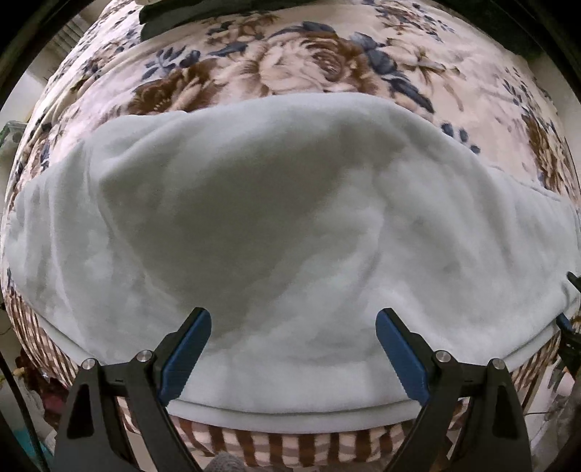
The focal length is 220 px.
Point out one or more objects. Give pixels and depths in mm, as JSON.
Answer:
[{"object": "floral bedspread", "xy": [312, 61], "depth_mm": 168}]

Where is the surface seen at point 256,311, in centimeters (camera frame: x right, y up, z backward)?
(-2.1, -4.4, -13.7)

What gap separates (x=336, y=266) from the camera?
134mm

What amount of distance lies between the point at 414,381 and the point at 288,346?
0.290 ft

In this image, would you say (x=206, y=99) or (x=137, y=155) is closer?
(x=137, y=155)

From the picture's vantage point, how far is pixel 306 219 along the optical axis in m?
0.133

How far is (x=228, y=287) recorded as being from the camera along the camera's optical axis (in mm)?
136

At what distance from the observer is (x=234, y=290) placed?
0.446ft

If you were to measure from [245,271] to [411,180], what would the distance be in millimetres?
133

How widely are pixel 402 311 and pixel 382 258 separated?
4.1 cm

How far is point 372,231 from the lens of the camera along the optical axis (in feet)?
0.441

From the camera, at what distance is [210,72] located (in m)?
0.172

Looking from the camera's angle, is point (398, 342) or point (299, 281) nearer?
point (398, 342)

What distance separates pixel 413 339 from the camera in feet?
0.247

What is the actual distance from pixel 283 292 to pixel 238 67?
232mm

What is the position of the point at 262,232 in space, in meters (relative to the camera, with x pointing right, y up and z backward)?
(-0.016, 0.008, -0.132)

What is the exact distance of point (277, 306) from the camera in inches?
5.35
